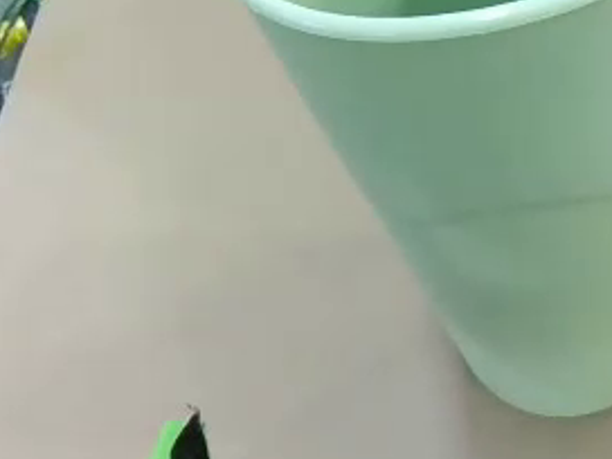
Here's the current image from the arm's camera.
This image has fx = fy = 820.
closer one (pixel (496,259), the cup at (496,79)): the cup at (496,79)
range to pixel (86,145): 37.8 cm
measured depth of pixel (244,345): 28.2 cm
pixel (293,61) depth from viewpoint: 12.7 cm
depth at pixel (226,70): 37.4 cm
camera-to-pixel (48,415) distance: 29.5 cm
